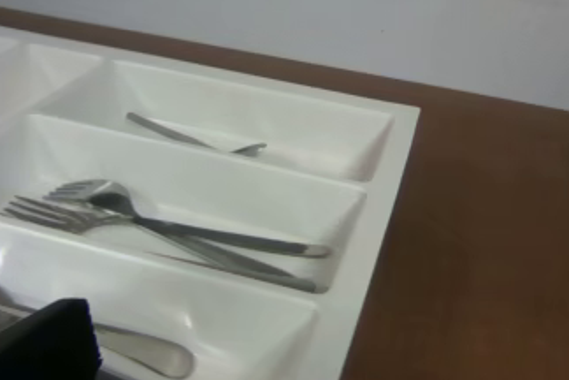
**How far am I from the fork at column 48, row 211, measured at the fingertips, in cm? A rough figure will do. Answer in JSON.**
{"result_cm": 34}

